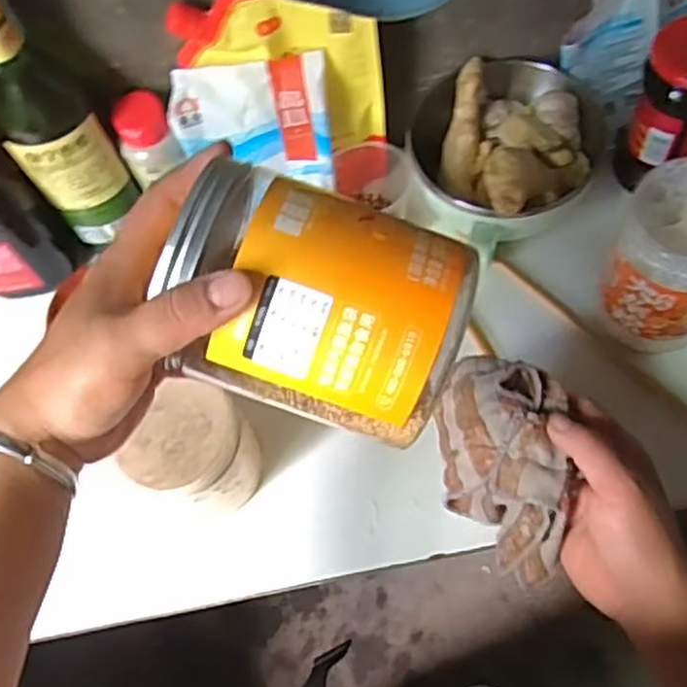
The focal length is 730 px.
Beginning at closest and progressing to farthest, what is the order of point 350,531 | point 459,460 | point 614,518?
point 614,518 < point 459,460 < point 350,531

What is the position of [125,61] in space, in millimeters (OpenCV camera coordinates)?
(-160, -207, 543)

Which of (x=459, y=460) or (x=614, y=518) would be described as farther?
(x=459, y=460)

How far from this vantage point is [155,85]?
0.555 metres

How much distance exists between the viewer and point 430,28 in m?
0.557

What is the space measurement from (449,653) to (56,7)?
3.693 ft

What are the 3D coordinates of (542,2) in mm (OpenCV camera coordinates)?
(150, -257, 558)

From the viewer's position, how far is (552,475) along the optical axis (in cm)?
39.8

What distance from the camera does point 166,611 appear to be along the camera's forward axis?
0.487m

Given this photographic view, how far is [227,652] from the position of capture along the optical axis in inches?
48.38

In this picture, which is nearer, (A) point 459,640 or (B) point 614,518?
(B) point 614,518

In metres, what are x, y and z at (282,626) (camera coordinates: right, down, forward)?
(-0.106, 0.489, 1.261)

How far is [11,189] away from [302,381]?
368 millimetres

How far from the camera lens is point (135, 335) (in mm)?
270

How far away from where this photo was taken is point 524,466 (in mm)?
400

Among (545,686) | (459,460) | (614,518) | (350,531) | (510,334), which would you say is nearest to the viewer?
(614,518)

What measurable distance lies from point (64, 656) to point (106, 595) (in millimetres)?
750

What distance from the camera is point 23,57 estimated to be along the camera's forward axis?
48.1cm

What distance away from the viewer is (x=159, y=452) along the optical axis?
466mm

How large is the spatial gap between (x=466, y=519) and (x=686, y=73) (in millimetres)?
341

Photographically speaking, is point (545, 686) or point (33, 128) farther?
point (545, 686)

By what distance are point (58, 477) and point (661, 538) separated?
0.948 feet

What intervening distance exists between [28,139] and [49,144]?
0.016m
